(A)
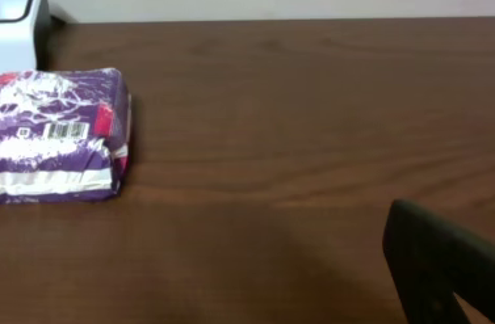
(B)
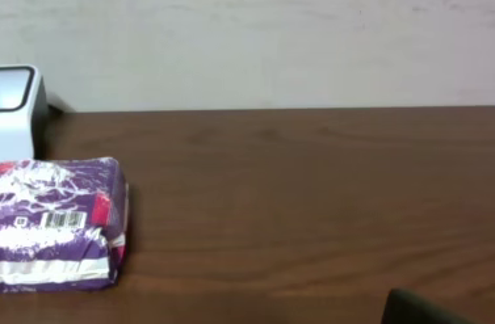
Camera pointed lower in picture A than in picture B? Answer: Yes.
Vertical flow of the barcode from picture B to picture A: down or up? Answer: Up.
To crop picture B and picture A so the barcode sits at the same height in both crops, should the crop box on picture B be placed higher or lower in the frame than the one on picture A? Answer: Lower.
